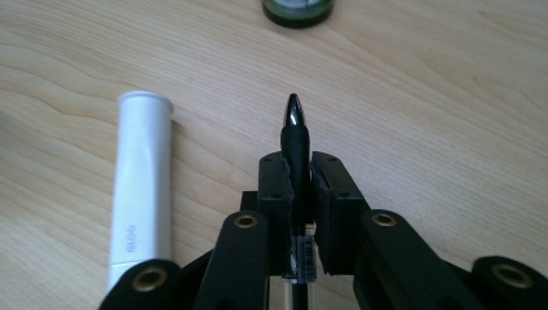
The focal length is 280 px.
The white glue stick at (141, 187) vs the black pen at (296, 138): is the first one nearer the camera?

no

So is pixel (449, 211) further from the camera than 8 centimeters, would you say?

yes

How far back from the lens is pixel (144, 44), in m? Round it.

0.18 meters

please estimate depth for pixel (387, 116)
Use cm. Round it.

16 centimeters

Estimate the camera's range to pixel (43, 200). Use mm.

140 millimeters

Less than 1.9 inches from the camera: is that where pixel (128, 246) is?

no

